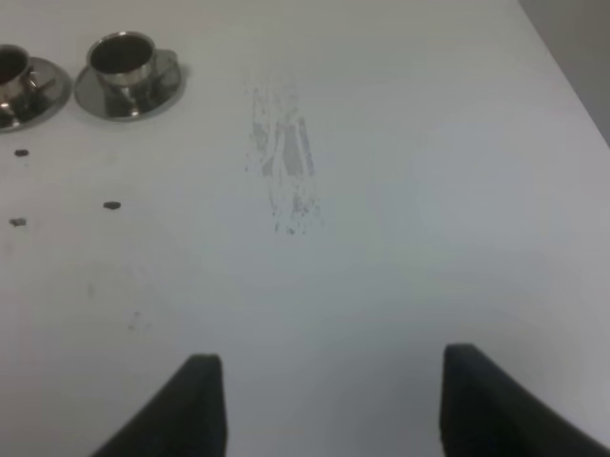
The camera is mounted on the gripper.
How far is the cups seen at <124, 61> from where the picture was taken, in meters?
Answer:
about 0.50m
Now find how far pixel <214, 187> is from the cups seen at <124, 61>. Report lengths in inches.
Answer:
about 6in
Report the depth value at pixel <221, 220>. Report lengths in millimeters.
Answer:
about 434mm
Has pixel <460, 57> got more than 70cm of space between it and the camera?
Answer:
no
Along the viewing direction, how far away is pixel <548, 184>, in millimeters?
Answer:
about 449mm
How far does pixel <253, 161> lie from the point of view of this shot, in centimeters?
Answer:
about 47cm
